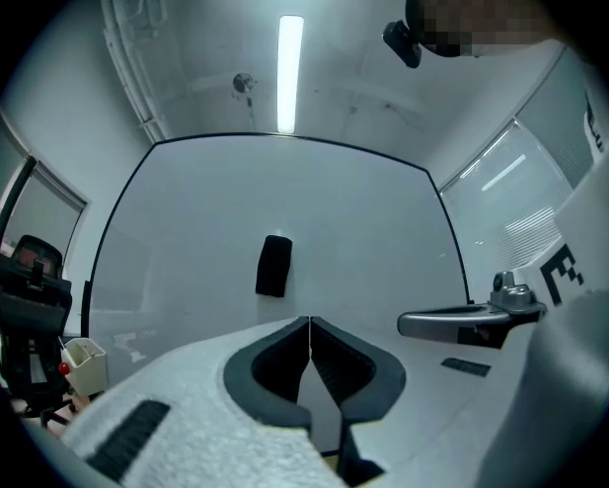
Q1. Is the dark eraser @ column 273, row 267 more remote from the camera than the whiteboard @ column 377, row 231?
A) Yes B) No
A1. B

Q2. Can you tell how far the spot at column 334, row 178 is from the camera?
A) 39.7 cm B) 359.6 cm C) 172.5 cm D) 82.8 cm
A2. A

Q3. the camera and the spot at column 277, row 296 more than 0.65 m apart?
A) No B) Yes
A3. A

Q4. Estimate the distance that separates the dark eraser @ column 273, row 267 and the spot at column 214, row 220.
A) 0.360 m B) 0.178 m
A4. B

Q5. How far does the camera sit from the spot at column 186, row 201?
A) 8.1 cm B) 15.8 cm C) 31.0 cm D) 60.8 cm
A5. C

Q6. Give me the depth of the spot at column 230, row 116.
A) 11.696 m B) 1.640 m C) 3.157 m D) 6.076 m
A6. B

